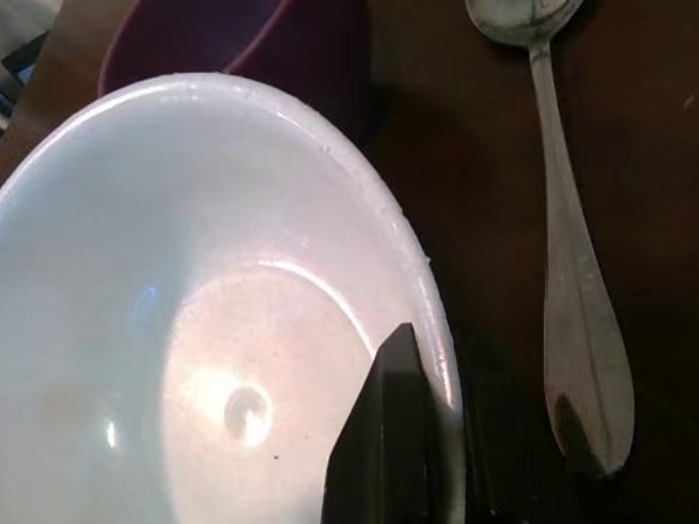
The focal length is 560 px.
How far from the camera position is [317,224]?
0.401 feet

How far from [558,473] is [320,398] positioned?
6.9 cm

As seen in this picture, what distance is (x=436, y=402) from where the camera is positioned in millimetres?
78

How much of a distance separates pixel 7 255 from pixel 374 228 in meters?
0.114

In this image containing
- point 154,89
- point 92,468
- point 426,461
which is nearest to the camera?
point 426,461

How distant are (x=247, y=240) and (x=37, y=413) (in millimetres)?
83

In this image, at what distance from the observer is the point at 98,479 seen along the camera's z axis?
6.27 inches

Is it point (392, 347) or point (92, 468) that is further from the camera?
point (92, 468)

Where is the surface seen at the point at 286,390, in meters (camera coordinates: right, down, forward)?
(-0.015, 0.032, 0.136)

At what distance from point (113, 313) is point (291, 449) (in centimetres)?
7.1

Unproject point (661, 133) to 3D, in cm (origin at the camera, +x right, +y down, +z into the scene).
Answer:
(7.8, -3.2, 13.5)

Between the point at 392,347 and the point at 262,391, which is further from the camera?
the point at 262,391

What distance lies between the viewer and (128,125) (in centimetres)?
12.7

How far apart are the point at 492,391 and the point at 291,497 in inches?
2.86

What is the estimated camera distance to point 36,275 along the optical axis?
0.511 ft

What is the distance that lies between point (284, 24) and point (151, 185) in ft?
0.193

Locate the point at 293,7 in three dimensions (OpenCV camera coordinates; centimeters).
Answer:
(-1.6, -7.0, 15.4)

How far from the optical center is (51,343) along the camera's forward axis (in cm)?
16.4

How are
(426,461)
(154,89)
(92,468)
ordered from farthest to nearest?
1. (92,468)
2. (154,89)
3. (426,461)

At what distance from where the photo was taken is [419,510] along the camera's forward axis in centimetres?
6.5

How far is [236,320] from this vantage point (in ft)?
0.487

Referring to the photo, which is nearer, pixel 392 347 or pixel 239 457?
pixel 392 347

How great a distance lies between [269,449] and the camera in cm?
13.7
